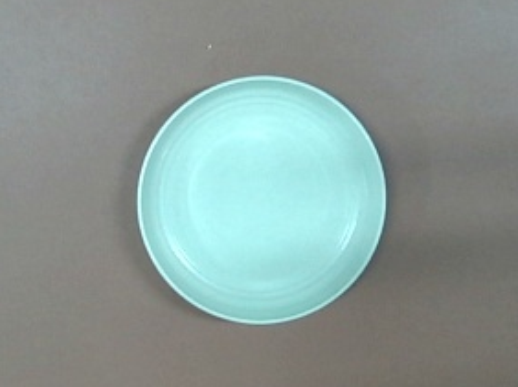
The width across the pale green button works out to seven inches.
